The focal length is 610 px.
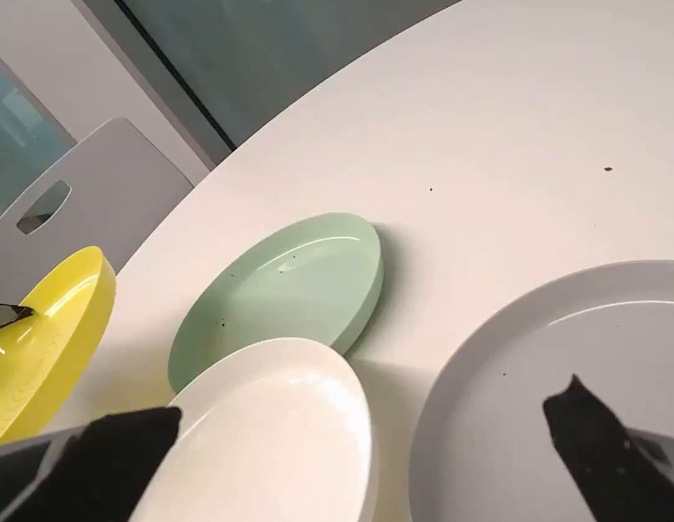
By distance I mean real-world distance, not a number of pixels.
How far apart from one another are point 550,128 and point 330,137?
264mm

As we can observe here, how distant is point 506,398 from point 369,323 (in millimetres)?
123

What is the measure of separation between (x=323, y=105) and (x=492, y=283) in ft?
1.413

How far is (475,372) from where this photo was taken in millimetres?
307

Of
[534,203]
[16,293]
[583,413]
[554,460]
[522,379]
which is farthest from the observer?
[16,293]

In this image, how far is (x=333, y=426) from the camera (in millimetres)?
332

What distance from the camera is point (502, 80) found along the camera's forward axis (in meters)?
0.532

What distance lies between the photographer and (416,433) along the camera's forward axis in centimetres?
28.7

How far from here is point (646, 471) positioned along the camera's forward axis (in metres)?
0.079

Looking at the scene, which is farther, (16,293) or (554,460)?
(16,293)

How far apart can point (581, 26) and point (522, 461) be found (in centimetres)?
42.1

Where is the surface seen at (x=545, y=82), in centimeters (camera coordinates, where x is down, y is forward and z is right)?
(-15.0, 49.0, 17.4)

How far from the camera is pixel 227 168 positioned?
2.440 ft

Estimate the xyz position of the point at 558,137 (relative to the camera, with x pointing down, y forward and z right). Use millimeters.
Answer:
(-90, 427, 160)

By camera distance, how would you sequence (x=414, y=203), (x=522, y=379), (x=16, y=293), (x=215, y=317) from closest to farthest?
(x=522, y=379) < (x=414, y=203) < (x=215, y=317) < (x=16, y=293)

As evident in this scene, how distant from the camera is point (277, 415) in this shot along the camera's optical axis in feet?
1.197

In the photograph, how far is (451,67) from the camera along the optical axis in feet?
1.982

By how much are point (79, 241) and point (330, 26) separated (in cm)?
60.0

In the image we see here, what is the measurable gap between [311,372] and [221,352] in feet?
0.450

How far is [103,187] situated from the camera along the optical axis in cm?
113.2

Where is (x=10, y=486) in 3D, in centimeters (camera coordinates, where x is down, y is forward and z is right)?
(3.0, 7.7, -4.3)

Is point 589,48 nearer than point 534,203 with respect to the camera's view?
No
